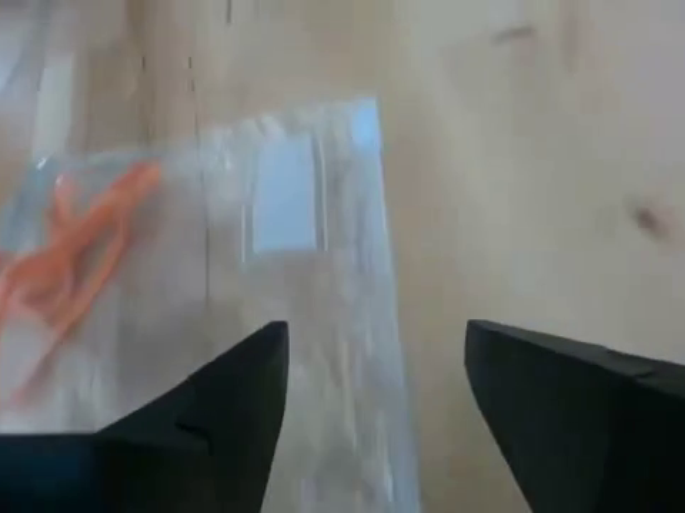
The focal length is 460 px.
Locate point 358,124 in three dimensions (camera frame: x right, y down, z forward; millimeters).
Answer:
(6, -51, 178)

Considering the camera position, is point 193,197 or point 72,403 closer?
point 72,403

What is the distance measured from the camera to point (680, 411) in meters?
0.05

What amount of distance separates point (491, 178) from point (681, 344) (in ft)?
0.24

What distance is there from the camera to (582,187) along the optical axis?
15.0cm

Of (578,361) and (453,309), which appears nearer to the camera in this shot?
(578,361)

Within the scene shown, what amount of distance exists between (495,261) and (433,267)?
0.063 ft

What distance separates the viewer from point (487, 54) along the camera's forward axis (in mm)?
184

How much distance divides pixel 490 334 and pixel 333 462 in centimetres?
5.9

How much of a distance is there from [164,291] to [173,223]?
0.091ft

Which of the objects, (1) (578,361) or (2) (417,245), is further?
(2) (417,245)

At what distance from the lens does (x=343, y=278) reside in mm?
148

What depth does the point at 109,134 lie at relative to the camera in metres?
0.20

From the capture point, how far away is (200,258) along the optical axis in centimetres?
16.1

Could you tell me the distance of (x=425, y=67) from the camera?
18.6cm

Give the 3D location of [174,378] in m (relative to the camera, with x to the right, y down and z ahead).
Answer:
(-0.052, 0.038, 0.141)

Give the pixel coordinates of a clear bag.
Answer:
(300, 285)

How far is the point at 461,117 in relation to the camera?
17.2 cm
